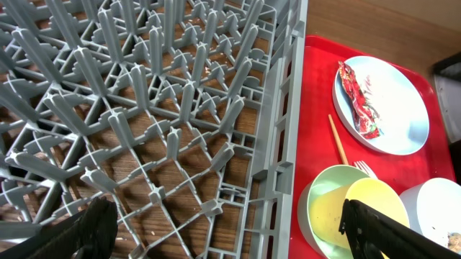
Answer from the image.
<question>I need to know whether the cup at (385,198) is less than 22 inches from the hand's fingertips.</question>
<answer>Yes</answer>
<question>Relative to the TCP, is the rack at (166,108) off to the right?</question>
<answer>No</answer>
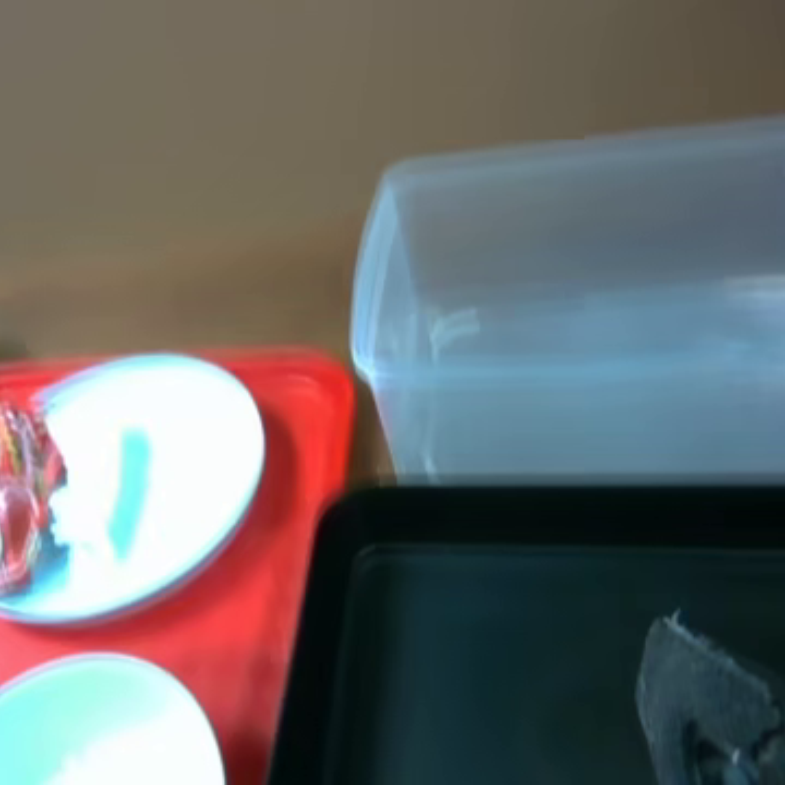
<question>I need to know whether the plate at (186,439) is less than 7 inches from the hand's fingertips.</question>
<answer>No</answer>
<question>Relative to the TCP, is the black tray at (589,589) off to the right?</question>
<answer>Yes</answer>
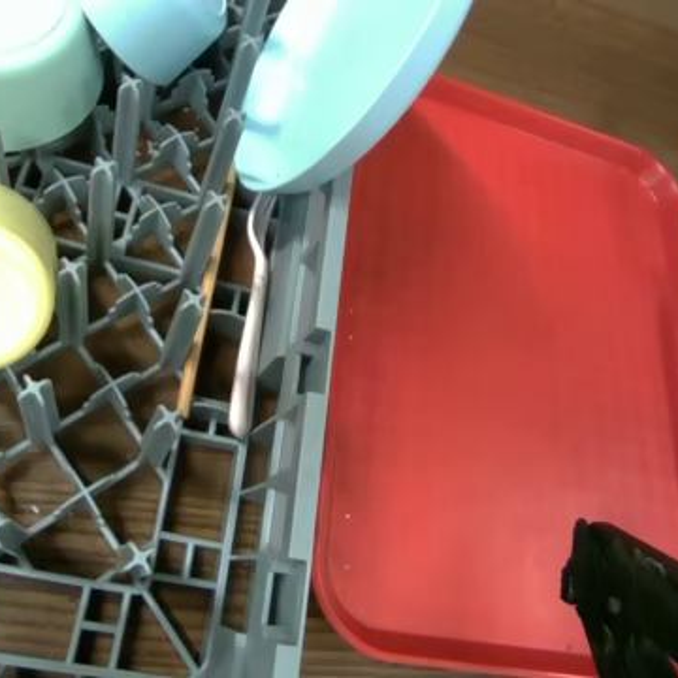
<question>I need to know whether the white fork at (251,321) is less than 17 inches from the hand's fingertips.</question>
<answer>Yes</answer>
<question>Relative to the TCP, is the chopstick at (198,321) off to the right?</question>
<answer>No</answer>
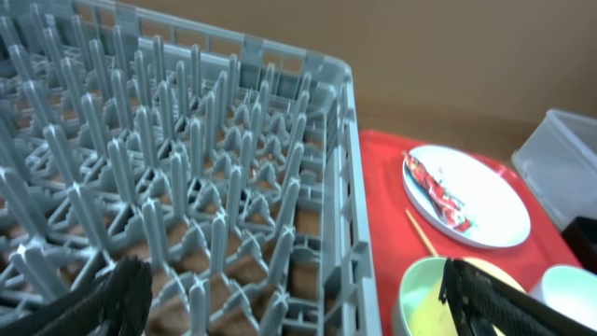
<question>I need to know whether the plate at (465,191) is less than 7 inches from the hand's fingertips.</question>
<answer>No</answer>
